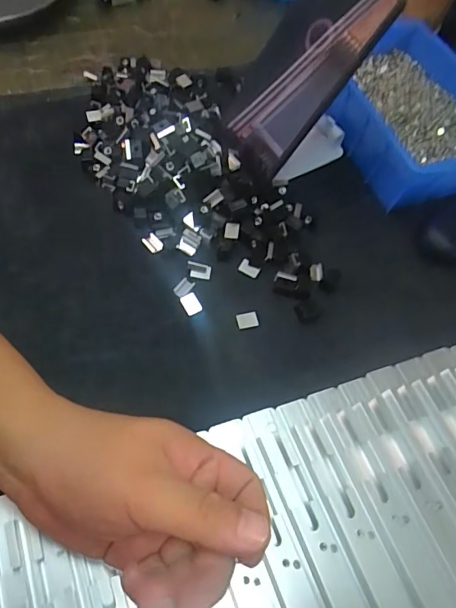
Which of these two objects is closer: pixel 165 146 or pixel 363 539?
pixel 363 539

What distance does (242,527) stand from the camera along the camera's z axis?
20.6 centimetres

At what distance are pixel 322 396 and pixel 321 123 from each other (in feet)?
0.90

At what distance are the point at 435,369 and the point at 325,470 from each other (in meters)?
0.13

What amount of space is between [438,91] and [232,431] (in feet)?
1.38

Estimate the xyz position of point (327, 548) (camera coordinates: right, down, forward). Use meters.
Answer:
(0.059, 0.149, 0.280)

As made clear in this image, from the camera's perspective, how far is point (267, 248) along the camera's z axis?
393mm

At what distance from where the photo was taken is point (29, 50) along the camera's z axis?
49.4 centimetres

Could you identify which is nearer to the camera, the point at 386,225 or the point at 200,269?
the point at 200,269

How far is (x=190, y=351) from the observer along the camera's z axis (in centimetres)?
34.1

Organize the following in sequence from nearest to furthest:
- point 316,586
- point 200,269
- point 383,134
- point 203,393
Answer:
point 316,586 < point 203,393 < point 200,269 < point 383,134

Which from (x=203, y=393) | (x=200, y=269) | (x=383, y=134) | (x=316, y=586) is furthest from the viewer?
(x=383, y=134)

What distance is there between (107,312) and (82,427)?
0.456 ft

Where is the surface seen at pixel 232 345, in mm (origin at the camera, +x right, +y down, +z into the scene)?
(2, 32, 350)

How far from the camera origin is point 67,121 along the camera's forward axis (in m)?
0.43

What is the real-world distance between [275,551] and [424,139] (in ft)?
1.35

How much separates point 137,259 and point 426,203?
0.27 metres

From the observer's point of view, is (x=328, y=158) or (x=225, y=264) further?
(x=328, y=158)

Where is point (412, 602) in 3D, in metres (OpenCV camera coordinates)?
(0.104, 0.171, 0.268)

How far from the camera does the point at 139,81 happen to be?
46.9 cm

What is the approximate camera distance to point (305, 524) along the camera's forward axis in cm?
28.5

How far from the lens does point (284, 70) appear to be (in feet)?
1.29

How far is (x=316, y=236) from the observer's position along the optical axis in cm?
41.5
